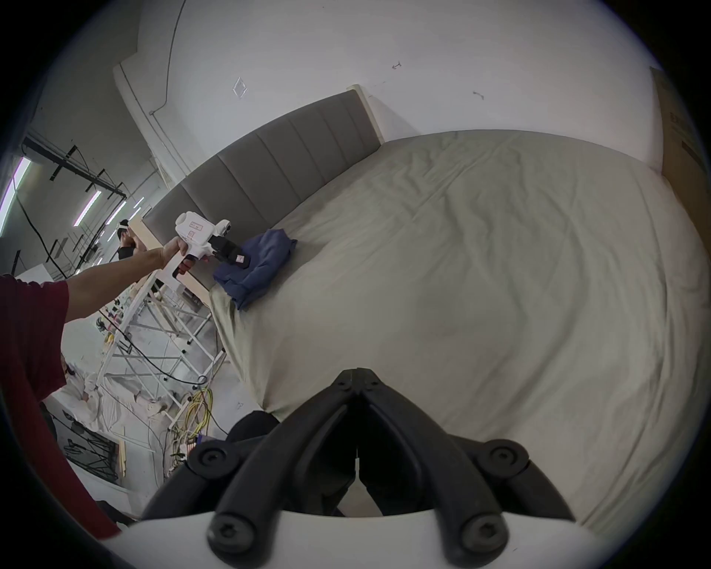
| depth reading for the point at (x=484, y=419) | 142 millimetres |
| the point at (x=343, y=230) depth | 464 millimetres |
| the point at (x=396, y=222) distance to camera | 399 millimetres |
| viewer distance to the point at (x=380, y=220) | 427 millimetres |
